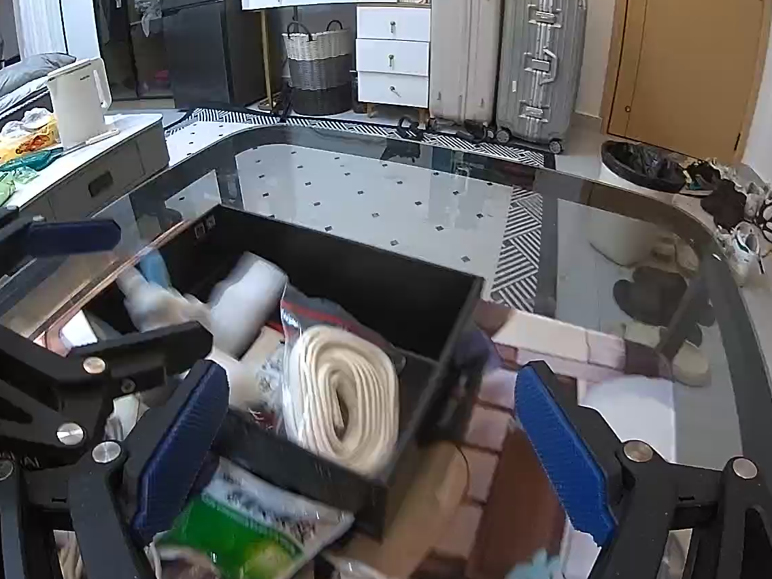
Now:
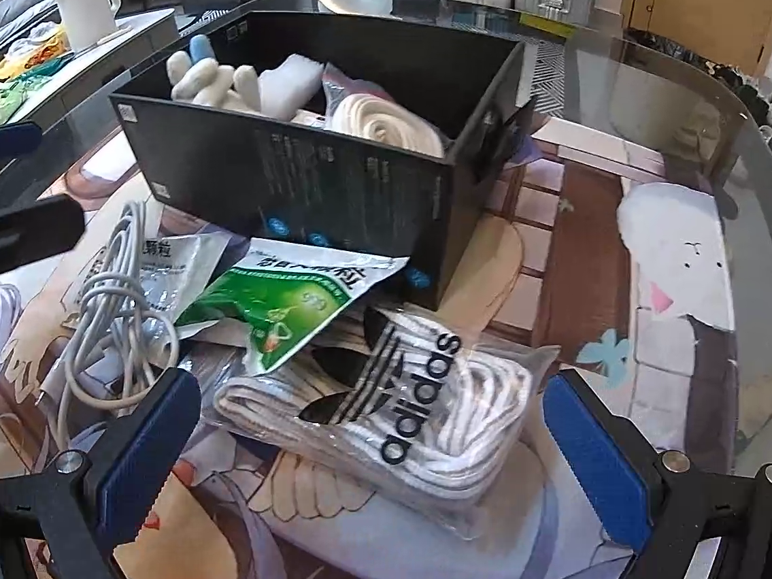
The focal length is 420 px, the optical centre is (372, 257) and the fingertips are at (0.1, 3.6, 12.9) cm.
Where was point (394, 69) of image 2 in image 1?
[358, 277]
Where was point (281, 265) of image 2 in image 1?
[245, 505]
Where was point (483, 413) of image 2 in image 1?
out of view
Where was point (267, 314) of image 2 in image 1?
[233, 567]
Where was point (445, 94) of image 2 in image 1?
[402, 318]
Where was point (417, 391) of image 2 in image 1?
out of view
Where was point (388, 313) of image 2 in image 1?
[335, 561]
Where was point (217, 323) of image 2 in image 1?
[190, 554]
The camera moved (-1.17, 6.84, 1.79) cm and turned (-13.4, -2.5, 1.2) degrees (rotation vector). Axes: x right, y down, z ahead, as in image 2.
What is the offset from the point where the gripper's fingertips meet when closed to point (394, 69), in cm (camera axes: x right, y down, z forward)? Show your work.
Same point in image 1: (358, 277)
Lens distortion: too large to triangulate
Depth ≈ 22.0 cm
Right of the camera ≈ 1.3 cm
Down from the camera ≈ -10.7 cm
From the fingertips = (right, down, depth) - fingertips = (1.3, -10.7, 22.0) - (0.1, 3.6, 12.9) = (1.2, -14.3, 9.1) cm
Would closing now pinch that exact spot? no
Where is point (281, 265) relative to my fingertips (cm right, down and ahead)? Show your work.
Same point in image 1: (245, 505)
Lens distortion: too large to triangulate
Depth ≈ 15.8 cm
Right of the camera = (x - centre x) * depth / focal length = (281 - 372) * 15.8 / 420 = -3.4 cm
Down from the camera = (y - centre y) * depth / focal length = (265 - 257) * 15.8 / 420 = 0.3 cm
From the fingertips = (right, down, depth) - fingertips = (-3.4, 0.3, 15.8) - (0.1, 3.6, 12.9) = (-3.5, -3.3, 2.9) cm
Would closing now pinch that exact spot? no
